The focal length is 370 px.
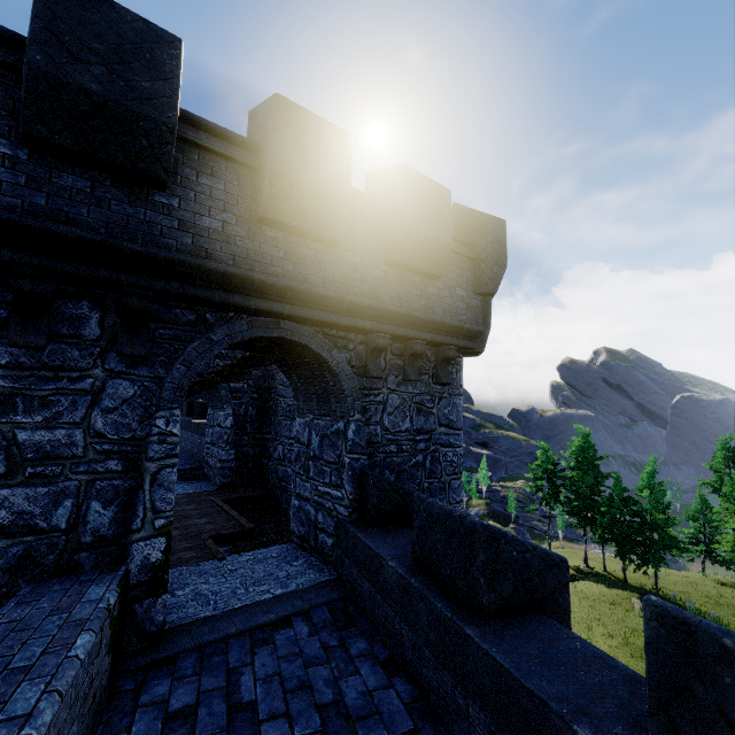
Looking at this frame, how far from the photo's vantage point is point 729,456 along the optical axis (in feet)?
110

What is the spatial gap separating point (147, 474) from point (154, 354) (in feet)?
5.22

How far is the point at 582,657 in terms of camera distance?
3.05 m

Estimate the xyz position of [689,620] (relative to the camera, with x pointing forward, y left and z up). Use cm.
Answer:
(202, -177, -139)

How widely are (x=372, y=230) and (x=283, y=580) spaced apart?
6.45 m

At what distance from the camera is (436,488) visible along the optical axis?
813 centimetres

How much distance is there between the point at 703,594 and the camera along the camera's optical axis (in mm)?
31844

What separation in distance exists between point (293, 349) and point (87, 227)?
3.42 meters

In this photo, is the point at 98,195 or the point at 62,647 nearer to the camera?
the point at 62,647

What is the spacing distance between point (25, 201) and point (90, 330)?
4.88 feet

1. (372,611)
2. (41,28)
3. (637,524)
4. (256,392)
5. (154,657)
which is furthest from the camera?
(637,524)

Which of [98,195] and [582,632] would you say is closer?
[98,195]

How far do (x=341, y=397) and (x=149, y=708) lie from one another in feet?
15.2

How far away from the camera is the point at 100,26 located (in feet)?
13.3

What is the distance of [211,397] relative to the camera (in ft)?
46.5

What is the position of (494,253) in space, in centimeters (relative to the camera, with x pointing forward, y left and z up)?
(864, -298, 269)

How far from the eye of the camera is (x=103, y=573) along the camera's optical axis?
436 cm

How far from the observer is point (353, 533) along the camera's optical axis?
19.7 ft

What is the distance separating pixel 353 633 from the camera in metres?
5.00

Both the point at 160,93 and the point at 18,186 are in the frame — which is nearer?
the point at 18,186

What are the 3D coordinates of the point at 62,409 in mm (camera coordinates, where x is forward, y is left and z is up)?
(4402, 3653, -502)

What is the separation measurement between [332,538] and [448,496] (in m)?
2.91

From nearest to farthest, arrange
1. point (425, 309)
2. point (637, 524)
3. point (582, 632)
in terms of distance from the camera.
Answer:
point (425, 309) → point (582, 632) → point (637, 524)
